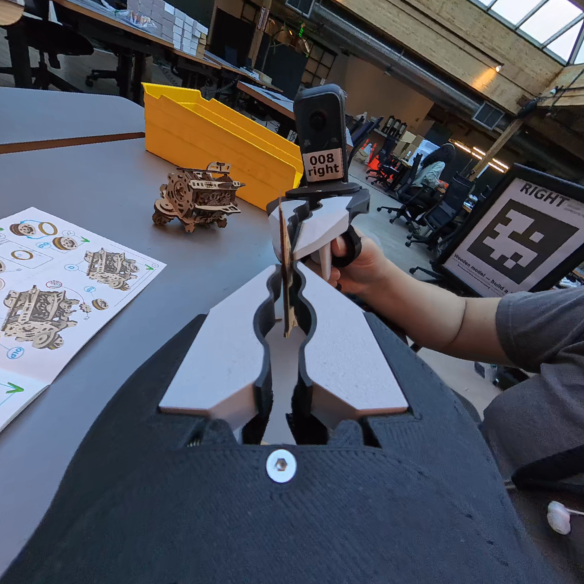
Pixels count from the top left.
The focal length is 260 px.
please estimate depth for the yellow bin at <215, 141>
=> The yellow bin at <215, 141> sits about 17.1 inches away.
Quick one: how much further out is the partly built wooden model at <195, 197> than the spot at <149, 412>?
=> 10.0 inches more distance.
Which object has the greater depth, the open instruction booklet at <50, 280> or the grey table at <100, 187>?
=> The grey table, I'd say.
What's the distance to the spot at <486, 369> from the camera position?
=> I'd estimate 77.1 inches.
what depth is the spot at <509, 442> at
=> Its depth is about 11.3 inches.
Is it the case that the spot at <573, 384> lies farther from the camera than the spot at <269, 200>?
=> No.
